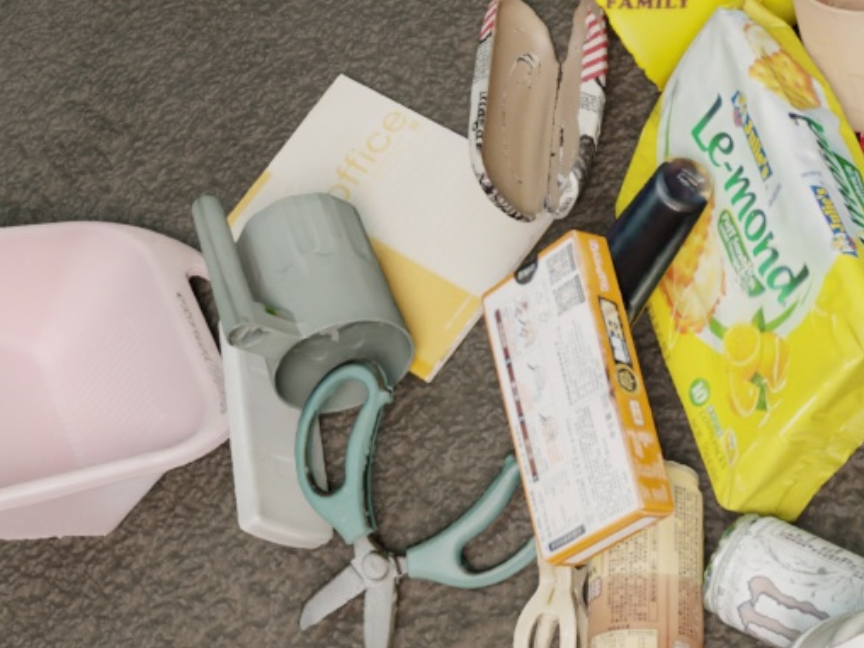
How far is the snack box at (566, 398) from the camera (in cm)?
77.9
